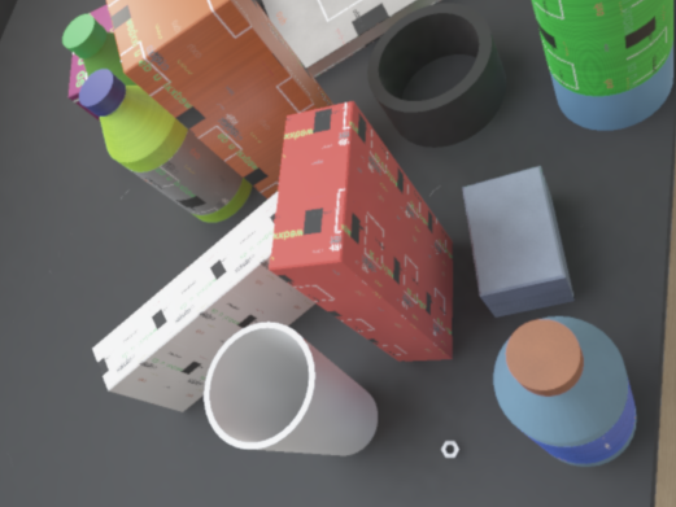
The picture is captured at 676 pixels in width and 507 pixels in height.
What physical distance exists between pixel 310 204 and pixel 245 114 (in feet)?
0.474

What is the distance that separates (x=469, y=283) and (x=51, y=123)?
519 millimetres

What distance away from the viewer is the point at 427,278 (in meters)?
0.401

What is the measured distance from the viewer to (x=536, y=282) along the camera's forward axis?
0.382m

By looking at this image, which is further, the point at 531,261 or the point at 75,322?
the point at 75,322

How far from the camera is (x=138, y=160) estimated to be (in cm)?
48.3

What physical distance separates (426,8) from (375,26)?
74 mm

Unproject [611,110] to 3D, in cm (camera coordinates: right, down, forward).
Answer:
(17.8, -9.3, 42.7)

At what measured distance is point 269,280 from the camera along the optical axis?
0.446 metres

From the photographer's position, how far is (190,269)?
17.82 inches

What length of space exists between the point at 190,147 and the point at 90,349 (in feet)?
0.686

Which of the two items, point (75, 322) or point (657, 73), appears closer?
point (657, 73)

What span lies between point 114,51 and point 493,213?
312mm

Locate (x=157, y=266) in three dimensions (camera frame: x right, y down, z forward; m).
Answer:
(-0.158, 0.012, 0.581)

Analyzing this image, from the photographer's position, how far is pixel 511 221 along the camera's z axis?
0.403 metres

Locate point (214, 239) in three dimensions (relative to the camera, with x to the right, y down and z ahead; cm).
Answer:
(-10.5, -1.2, 56.4)

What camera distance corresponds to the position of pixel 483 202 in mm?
416

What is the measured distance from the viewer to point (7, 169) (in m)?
0.736

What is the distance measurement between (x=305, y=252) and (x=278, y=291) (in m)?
0.165

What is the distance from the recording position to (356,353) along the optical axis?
0.464 meters
